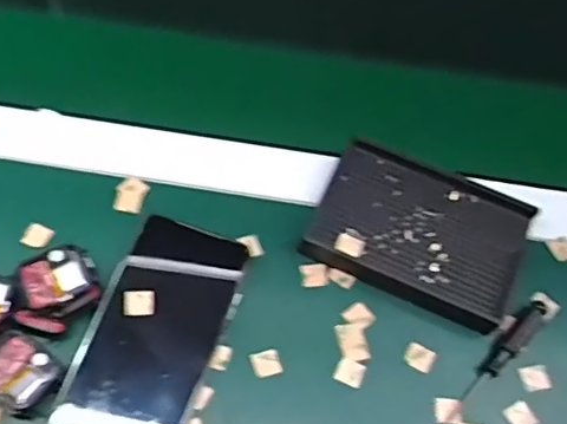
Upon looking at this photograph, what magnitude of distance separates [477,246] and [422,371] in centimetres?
9.2

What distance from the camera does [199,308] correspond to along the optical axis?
41.9cm

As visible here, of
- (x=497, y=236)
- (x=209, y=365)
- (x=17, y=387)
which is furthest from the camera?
(x=497, y=236)

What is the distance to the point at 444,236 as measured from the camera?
0.451m

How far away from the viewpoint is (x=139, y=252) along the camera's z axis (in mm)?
422

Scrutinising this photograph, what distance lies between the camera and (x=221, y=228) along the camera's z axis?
45.9 centimetres

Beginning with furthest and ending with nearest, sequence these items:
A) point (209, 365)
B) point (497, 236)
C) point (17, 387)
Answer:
1. point (497, 236)
2. point (209, 365)
3. point (17, 387)

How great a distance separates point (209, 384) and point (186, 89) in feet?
0.900

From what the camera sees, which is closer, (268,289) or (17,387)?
(17,387)

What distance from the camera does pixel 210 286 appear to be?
0.423 m

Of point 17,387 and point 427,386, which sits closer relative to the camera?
point 17,387

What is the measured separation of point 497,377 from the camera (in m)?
0.430

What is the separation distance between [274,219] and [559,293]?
0.666 ft

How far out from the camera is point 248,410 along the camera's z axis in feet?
1.333

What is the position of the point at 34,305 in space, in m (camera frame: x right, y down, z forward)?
(-0.150, 0.056, 0.391)

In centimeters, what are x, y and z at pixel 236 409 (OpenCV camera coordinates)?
(-2.9, 12.2, 40.6)

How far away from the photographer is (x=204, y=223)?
453mm

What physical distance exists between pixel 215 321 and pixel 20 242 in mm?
143

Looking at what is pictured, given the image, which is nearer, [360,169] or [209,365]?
[209,365]

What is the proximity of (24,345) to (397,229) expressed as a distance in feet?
0.822

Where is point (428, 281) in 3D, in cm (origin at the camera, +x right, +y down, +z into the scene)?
(9.3, 4.5, 43.9)

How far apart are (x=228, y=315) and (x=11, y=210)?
0.168m

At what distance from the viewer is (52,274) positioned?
0.403 meters
